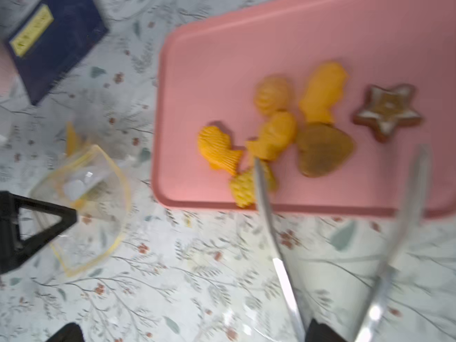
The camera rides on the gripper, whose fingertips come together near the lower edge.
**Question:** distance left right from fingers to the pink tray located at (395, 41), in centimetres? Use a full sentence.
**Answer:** The lateral offset of the pink tray from the gripper fingertips is 18.4 cm to the right.

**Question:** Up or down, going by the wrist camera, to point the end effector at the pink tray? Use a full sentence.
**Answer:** Pointing the TCP at the pink tray means moving it in the image up.

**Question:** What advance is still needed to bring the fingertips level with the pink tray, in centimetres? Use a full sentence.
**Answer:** The axial distance from the jaws to the pink tray is 20.0 cm.

